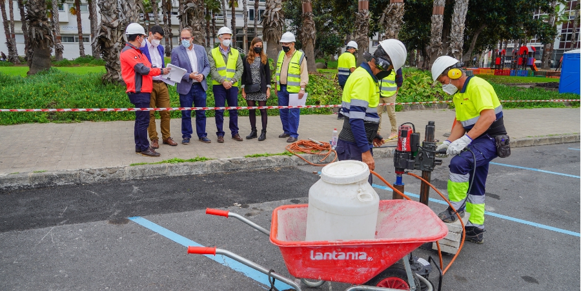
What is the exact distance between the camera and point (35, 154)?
21.4 feet

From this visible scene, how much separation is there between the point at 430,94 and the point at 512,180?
7.79 meters

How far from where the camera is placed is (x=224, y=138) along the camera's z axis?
8109 millimetres

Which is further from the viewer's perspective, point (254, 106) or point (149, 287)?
point (254, 106)

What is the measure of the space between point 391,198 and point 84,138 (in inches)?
231

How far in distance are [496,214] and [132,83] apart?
536 cm

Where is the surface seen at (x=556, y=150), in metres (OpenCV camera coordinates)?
(5.56, 0.10, 8.52)

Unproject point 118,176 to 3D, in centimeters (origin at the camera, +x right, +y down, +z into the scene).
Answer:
(-248, 44, 588)

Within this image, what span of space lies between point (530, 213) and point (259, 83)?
490 cm

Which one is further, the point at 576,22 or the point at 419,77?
the point at 576,22

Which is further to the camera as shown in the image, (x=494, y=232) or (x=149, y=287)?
(x=494, y=232)

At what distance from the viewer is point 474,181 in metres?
4.05

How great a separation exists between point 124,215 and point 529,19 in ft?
76.2

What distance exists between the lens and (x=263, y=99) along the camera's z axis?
7.83 metres

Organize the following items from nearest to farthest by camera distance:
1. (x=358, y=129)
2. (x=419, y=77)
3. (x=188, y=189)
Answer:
(x=358, y=129), (x=188, y=189), (x=419, y=77)

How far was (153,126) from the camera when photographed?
7004 mm

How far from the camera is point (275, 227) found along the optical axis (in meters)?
2.77

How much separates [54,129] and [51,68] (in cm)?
853

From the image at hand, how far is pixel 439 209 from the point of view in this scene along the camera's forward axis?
4.99 m

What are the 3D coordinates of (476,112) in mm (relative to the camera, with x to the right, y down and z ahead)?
(1802, -315, 3949)

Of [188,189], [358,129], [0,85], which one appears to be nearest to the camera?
[358,129]

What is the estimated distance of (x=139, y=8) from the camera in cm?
1159

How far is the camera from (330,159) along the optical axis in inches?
286
